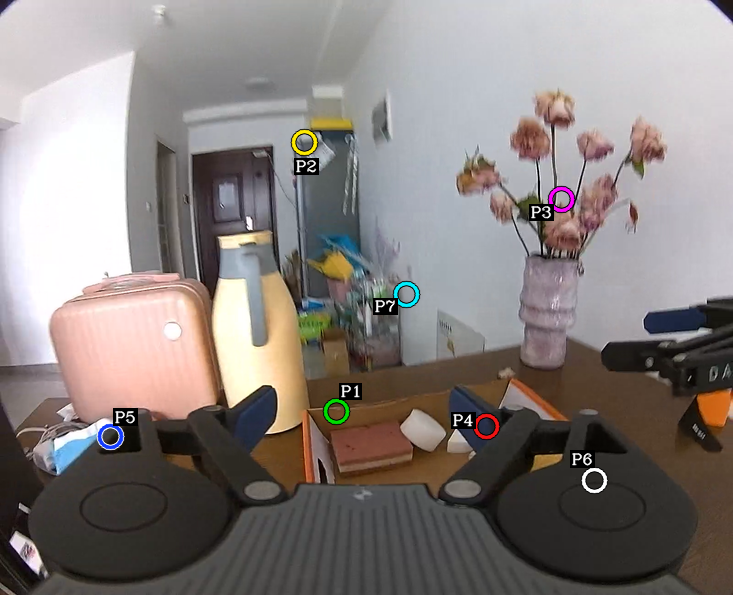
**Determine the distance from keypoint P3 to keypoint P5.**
40.5 inches

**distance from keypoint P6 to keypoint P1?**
17.4 inches

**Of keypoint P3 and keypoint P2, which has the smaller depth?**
keypoint P3

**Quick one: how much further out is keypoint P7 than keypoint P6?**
83.2 inches

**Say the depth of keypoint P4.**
4.1 inches

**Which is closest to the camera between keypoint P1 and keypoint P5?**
keypoint P5

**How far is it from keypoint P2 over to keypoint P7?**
69.0 inches

